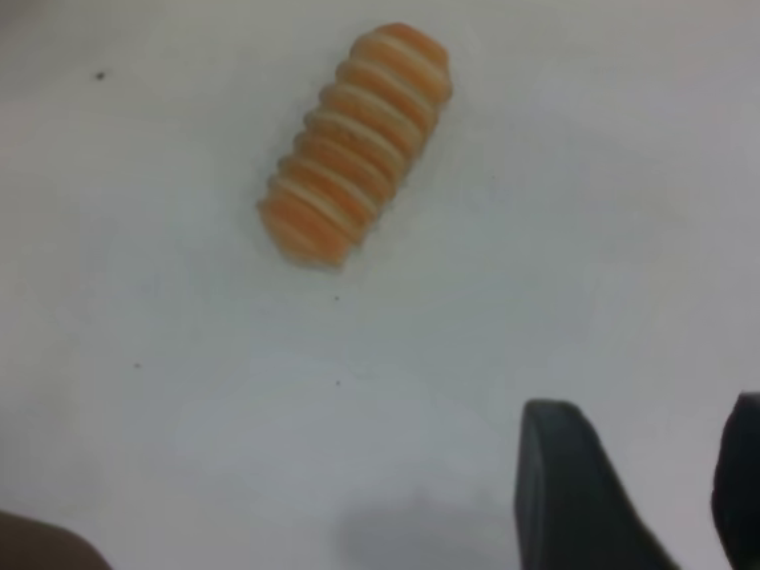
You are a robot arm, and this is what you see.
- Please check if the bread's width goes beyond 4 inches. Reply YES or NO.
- NO
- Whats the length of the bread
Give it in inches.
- 6 inches
